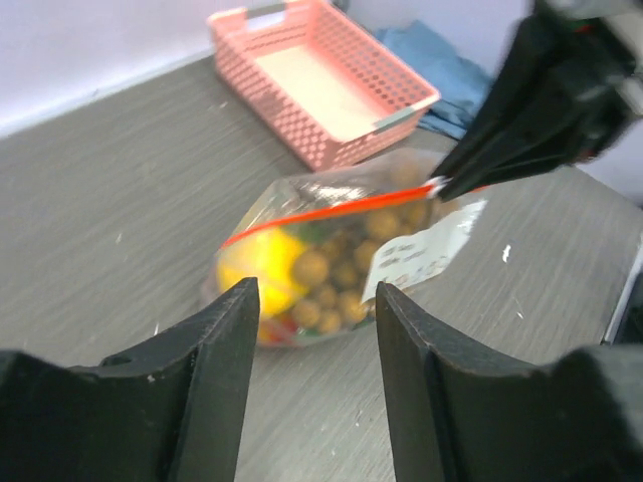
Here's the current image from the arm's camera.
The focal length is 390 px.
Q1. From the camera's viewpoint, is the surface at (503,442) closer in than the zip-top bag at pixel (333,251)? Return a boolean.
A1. True

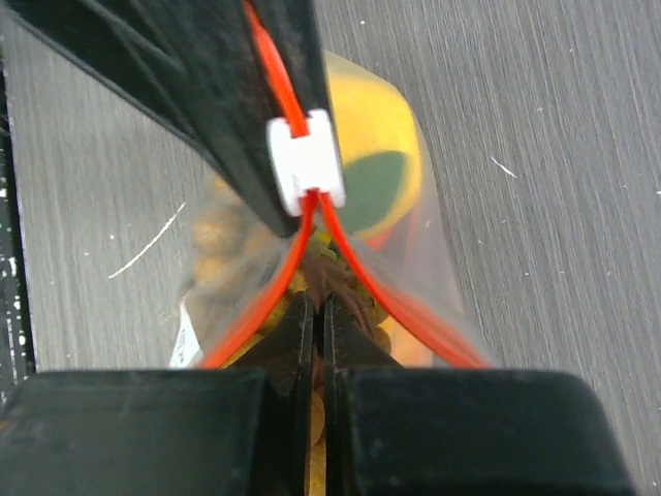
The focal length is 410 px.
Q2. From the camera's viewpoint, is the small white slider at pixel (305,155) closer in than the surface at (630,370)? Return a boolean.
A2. True

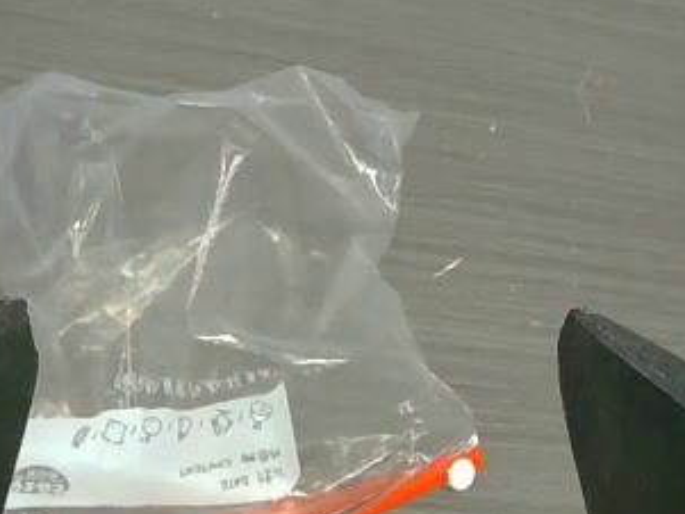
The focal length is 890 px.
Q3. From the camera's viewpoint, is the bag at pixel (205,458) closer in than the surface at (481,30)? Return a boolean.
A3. True

